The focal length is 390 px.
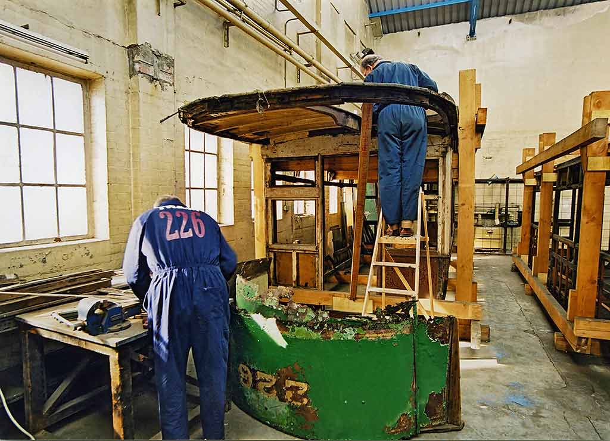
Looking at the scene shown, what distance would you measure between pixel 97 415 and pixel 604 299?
6297mm

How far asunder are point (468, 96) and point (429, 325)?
2795 mm

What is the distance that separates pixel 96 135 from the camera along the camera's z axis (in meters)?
4.57

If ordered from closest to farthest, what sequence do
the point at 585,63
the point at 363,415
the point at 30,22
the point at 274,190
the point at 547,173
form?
the point at 363,415 → the point at 30,22 → the point at 274,190 → the point at 547,173 → the point at 585,63

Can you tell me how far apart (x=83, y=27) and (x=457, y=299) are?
5259 mm

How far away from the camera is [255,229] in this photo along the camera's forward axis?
610 centimetres

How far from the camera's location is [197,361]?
286 centimetres

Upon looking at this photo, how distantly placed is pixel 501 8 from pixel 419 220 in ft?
39.5

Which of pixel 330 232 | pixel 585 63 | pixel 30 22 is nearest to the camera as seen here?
pixel 30 22

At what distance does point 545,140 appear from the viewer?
7.09 m

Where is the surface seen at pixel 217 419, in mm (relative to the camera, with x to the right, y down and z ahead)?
(-650, 1469, 2887)

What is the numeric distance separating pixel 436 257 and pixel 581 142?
6.71ft

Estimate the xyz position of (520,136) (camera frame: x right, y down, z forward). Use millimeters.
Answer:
(6791, -2658, 12312)

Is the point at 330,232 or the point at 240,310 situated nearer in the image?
the point at 240,310

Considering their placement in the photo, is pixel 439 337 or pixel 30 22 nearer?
pixel 439 337

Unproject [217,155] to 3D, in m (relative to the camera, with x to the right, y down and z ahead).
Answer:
(-1.54, -1.13, 6.84)

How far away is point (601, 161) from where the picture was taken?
3.99m

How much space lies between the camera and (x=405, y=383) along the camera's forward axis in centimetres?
286

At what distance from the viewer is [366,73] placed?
14.3 ft

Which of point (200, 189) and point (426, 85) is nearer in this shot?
point (426, 85)

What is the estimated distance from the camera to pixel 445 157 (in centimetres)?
506

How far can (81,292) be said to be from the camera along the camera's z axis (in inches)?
143

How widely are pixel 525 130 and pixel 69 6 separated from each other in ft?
40.9
